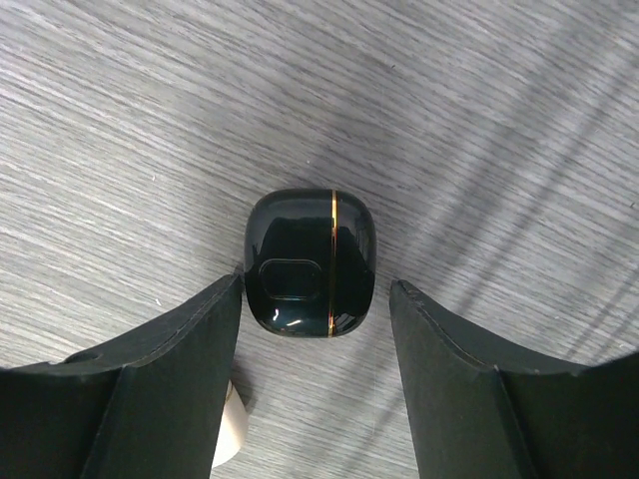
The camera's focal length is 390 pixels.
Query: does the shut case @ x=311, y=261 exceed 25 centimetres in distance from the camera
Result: No
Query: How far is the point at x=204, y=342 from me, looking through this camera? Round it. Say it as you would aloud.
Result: Ten centimetres
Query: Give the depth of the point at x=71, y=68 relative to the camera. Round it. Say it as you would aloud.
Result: Twelve centimetres
